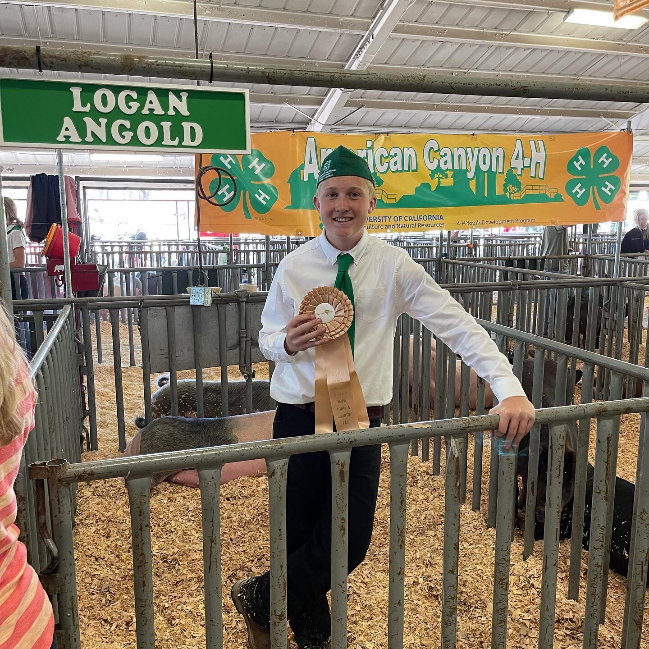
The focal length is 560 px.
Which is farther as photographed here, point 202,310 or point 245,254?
point 245,254

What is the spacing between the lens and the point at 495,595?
1892 millimetres

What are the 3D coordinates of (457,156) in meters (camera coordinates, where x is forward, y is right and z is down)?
(6.64, 1.58, -2.01)

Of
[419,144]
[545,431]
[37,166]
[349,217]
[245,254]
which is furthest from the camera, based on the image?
[37,166]

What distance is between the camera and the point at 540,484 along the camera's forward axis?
10.9 ft

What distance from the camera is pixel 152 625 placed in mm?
1536

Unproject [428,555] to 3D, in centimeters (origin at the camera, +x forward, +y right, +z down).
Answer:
(305, 57, 126)

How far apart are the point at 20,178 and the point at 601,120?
1473cm

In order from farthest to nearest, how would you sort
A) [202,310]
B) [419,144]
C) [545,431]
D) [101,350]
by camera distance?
[101,350] → [419,144] → [202,310] → [545,431]

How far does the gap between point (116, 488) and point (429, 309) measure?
2674mm

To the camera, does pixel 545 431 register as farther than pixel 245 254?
No

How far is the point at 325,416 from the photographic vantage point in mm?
2049

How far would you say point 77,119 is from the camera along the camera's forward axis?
6.23 ft

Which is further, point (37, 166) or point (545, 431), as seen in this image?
point (37, 166)

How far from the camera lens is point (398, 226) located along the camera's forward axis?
6645 mm

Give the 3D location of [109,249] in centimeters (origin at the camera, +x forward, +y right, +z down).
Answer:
(1803, -695, -244)

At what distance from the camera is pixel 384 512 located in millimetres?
3525

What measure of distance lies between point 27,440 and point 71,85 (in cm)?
120

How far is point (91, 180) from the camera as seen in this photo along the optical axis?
7.33 meters

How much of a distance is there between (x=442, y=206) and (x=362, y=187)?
4.84 metres

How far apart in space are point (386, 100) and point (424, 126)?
8.91 ft

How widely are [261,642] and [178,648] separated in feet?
1.31

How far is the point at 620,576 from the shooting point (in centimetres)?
291
